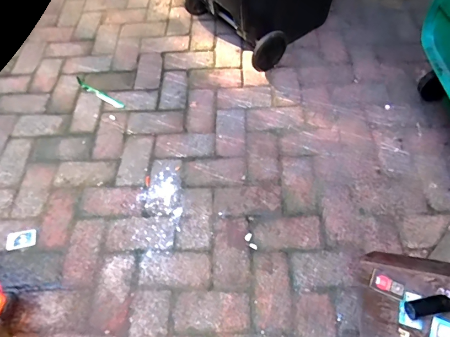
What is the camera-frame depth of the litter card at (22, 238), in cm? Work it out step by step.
Edges: (6, 242), (36, 237)
Physical size across the view ~ 10.3 cm
Size in pixels = sqrt((36 - 6)**2 + (242 - 237)**2) = 30 px
Focal length ~ 350 px
Depth = focal length * physical size / size in pixels = 350 * 10.3 / 30 = 120.2 cm
